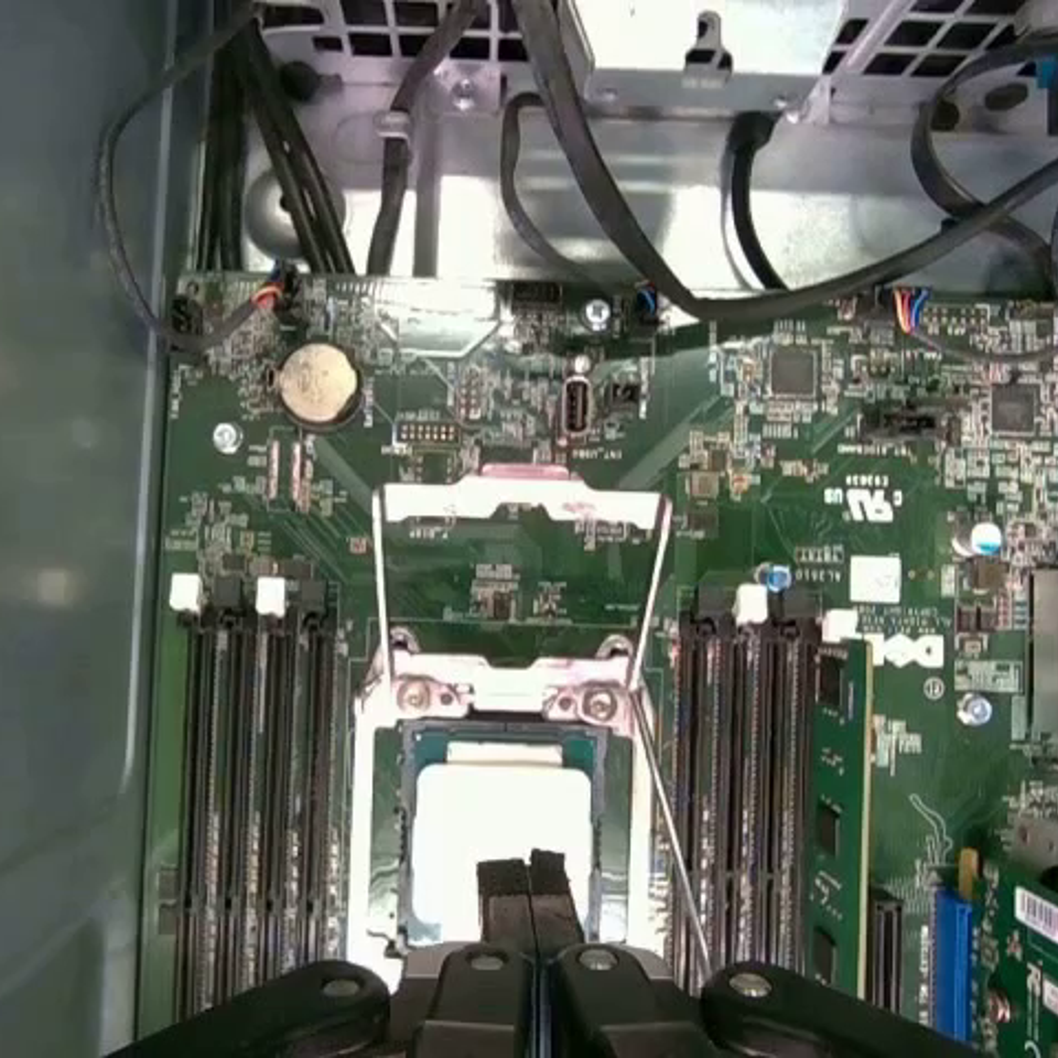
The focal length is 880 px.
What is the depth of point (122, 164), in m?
0.200
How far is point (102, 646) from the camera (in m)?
0.200
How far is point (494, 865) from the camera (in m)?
0.153
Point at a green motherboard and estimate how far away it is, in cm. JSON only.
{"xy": [406, 441], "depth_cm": 22.7}
